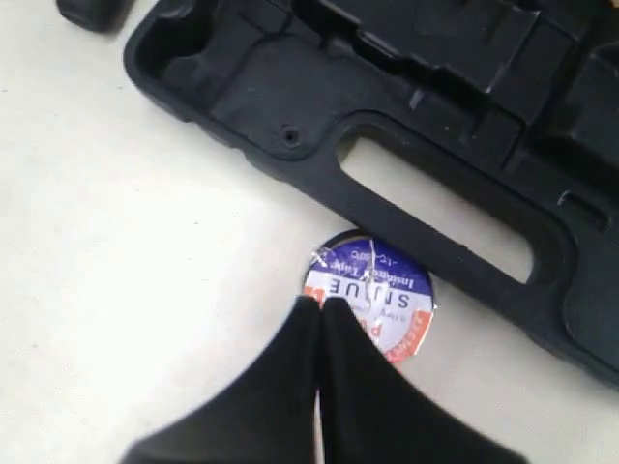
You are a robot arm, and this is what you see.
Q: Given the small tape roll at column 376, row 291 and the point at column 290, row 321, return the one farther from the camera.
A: The small tape roll at column 376, row 291
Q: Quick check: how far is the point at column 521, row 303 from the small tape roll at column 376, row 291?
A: 0.053 m
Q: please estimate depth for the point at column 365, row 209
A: 0.175 m
